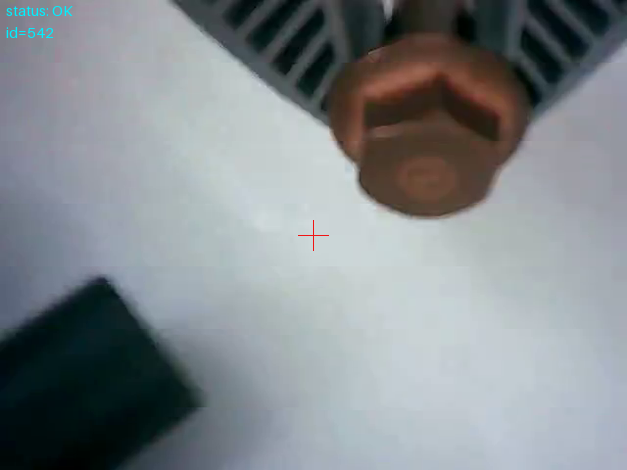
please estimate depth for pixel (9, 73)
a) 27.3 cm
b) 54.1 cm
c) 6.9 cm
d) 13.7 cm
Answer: d
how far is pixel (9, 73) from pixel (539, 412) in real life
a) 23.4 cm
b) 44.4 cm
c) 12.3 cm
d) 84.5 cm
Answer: a
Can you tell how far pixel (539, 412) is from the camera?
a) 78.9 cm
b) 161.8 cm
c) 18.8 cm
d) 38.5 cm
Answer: c
